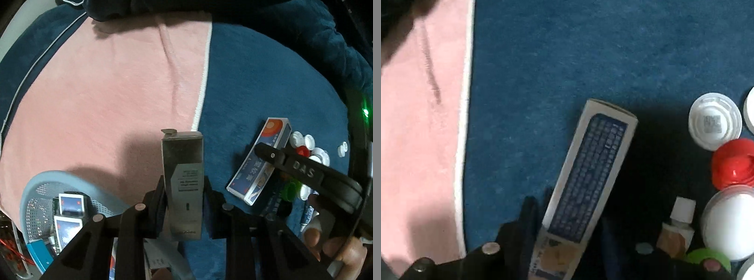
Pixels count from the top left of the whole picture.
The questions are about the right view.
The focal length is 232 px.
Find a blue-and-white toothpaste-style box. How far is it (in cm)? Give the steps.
Position in the image: (597, 152)
Opposite edges: (547, 205), (596, 224)
Size in the image = sqrt((596 - 547)**2 + (224 - 205)**2) = 53 px
Physical size ~ 2.6 cm
Distance = focal length * physical size / size in the image = 232 * 2.6 / 53 = 11.4 cm
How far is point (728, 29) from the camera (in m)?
0.105
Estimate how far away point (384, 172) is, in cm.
25.0
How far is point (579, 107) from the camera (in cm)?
14.5
